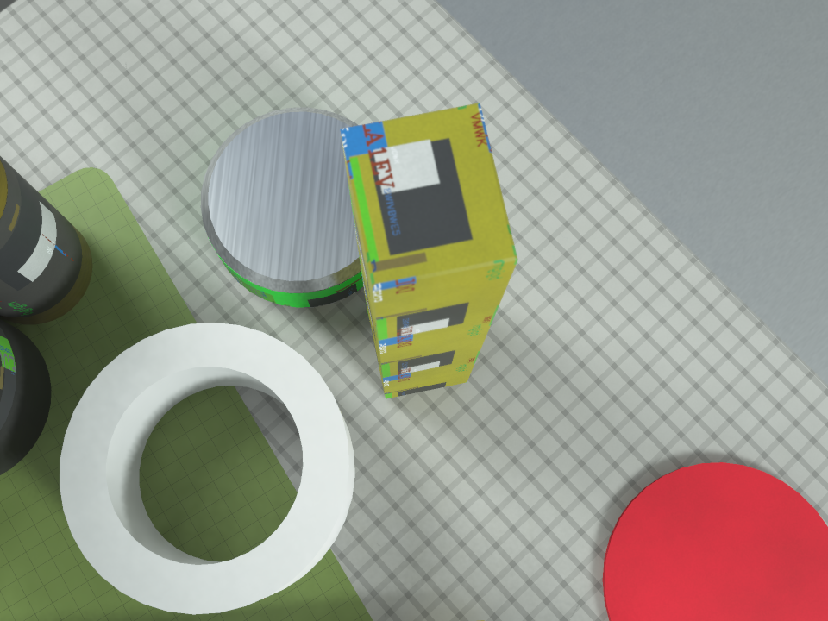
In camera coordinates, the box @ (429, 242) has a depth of 23.9 centimeters.
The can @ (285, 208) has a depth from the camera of 40.8 centimeters.
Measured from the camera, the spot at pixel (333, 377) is 42.7 centimeters away.
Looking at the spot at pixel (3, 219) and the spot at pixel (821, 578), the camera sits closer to the spot at pixel (3, 219).
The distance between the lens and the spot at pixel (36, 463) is 41.6 centimeters.
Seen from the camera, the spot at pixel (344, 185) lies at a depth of 41.1 centimeters.
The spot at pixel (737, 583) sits 40.5 centimeters from the camera.
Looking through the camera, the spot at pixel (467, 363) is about 37.7 centimeters away.
